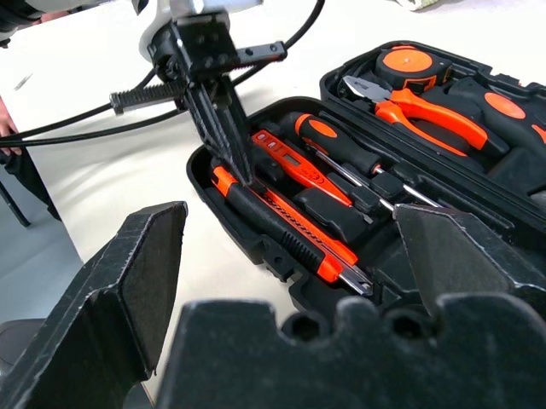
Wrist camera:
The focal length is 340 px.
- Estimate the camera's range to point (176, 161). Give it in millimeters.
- 307 mm.
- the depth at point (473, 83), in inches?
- 12.0 in.
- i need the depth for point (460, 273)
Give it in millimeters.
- 72 mm.
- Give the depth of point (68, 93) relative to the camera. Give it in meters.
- 0.395 m.
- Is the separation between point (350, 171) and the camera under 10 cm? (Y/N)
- N.
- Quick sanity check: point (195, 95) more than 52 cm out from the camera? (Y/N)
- N.
